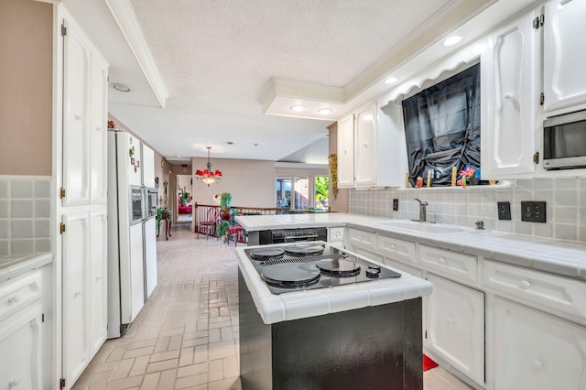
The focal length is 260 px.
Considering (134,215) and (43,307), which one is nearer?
(43,307)

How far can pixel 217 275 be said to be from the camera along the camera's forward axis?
396 centimetres

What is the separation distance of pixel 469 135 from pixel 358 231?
50.0 inches

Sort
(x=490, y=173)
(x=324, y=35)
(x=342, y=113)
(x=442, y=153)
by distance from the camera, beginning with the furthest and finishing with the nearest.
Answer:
(x=342, y=113)
(x=442, y=153)
(x=324, y=35)
(x=490, y=173)

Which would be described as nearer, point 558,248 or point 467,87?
point 558,248

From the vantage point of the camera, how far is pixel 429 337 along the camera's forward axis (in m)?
1.80

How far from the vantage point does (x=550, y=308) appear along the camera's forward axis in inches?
45.4

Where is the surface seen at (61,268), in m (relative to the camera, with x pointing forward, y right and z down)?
(1.49, -1.32, 0.42)

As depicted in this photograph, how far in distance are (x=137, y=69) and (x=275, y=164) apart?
756 cm

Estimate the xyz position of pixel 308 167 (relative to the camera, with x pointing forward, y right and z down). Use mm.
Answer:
(10602, 615, -1099)

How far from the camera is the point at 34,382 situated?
1.32m

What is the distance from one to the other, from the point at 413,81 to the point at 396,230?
54.7 inches

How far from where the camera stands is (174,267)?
14.2ft

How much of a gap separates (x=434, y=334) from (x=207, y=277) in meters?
3.04

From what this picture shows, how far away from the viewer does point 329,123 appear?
4.40 meters

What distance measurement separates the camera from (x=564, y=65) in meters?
1.35

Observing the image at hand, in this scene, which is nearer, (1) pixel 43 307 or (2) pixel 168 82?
(1) pixel 43 307

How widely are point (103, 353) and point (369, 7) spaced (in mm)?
3207

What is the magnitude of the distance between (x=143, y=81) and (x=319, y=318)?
271 cm

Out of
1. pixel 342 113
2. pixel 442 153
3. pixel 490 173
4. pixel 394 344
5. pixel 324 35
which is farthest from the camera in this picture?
pixel 342 113

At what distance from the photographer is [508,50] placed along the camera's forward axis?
1605 mm

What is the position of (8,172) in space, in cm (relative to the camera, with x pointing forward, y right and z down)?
(141, -154, -12)

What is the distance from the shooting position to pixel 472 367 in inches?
60.0
